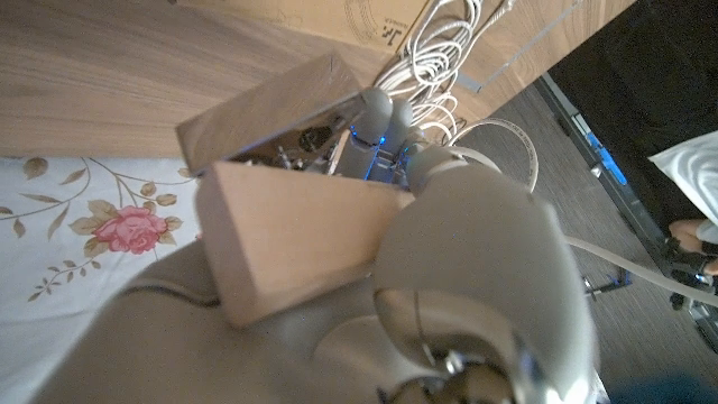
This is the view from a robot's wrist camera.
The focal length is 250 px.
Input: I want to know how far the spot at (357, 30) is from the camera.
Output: 224 mm
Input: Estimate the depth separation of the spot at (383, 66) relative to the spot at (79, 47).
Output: 173 mm
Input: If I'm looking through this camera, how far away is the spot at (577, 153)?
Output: 1532 mm
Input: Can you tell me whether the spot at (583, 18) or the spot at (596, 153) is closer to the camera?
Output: the spot at (583, 18)
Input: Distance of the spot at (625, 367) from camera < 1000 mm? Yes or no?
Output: no
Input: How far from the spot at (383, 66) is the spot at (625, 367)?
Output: 2229 mm
